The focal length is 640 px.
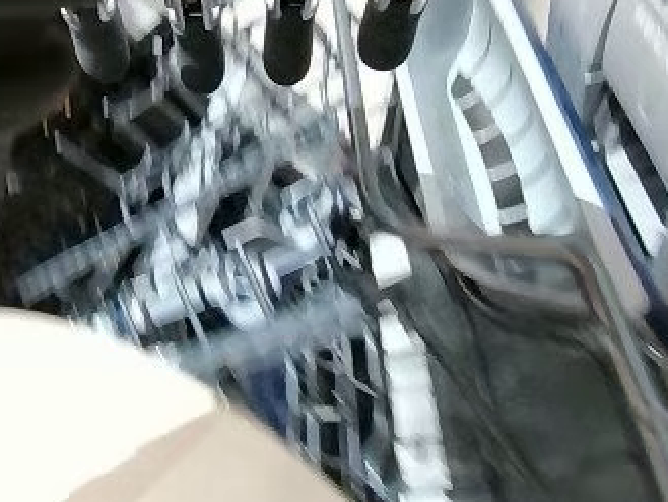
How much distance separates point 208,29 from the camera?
157mm

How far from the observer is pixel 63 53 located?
0.193ft

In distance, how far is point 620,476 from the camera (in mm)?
200

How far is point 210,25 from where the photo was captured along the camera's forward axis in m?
0.16
